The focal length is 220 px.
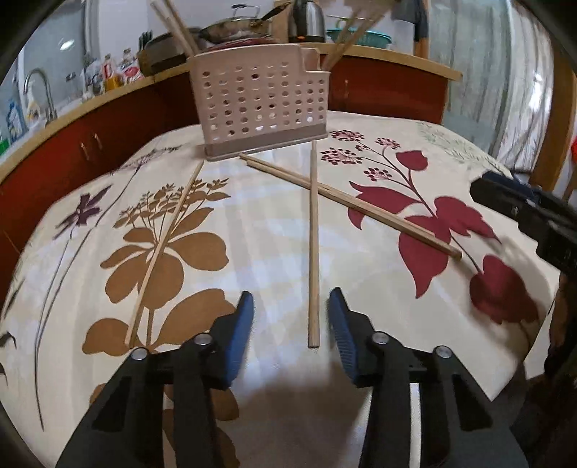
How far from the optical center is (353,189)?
211mm

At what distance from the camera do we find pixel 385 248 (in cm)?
15.6

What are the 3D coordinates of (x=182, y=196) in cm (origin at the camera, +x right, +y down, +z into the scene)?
(-11.1, -4.7, 20.7)

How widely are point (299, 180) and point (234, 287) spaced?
0.128m

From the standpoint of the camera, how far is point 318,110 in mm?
276

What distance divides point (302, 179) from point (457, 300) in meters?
0.178

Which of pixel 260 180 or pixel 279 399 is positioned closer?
pixel 279 399

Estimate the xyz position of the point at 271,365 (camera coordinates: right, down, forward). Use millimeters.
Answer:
(-10, 65, 103)

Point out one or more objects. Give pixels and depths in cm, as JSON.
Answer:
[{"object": "beige perforated utensil holder", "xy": [263, 108], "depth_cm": 24.3}]

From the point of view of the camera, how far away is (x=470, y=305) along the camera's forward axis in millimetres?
115

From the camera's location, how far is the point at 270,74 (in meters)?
0.213

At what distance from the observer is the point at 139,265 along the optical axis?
0.152 metres

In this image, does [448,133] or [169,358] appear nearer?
[169,358]

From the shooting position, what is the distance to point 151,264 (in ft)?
0.494

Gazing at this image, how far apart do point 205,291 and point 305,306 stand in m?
0.066

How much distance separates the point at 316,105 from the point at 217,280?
10.50 inches

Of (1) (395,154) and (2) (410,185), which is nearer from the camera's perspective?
(2) (410,185)

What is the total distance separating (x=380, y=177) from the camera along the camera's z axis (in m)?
0.229
